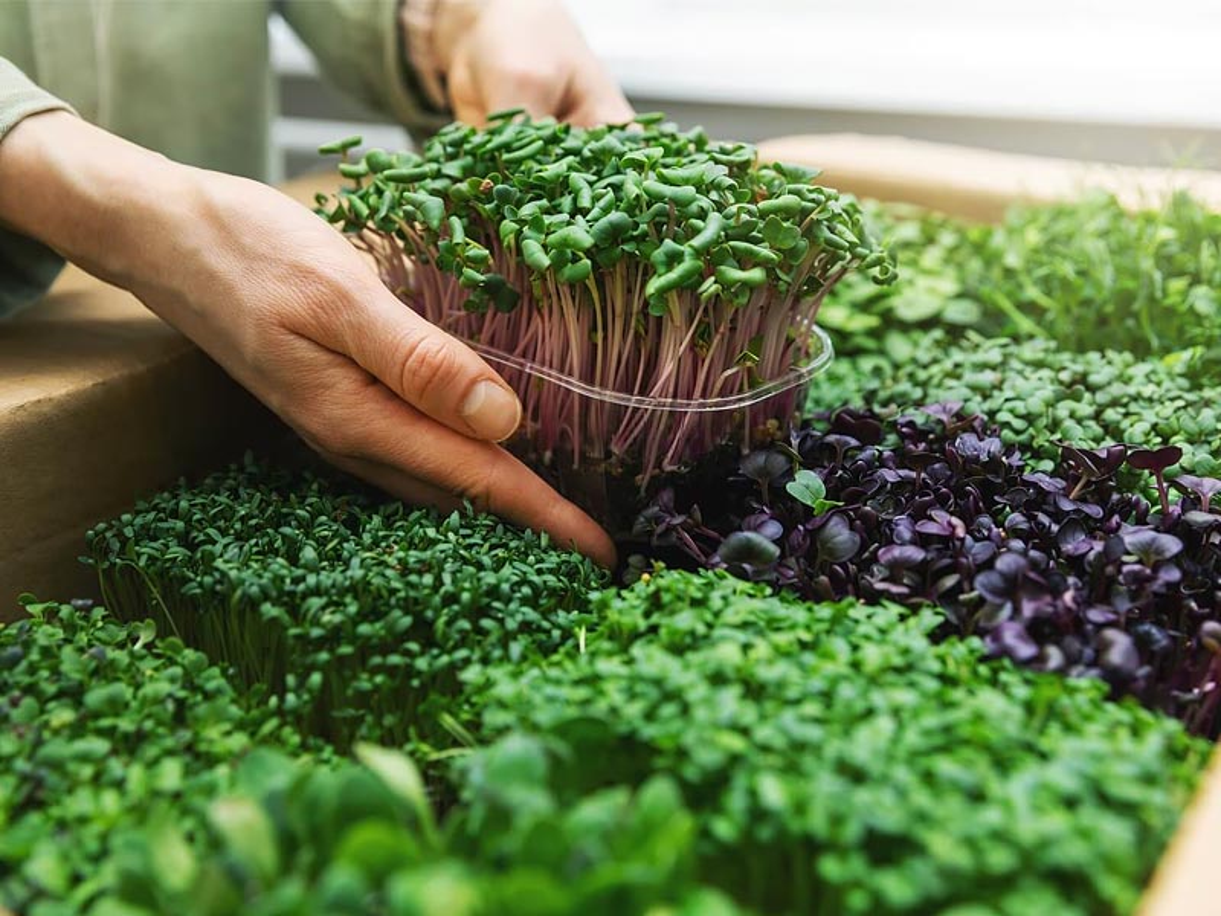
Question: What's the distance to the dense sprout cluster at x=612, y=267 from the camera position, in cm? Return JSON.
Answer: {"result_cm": 37.7}

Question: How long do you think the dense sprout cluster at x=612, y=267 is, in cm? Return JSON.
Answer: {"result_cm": 14.0}

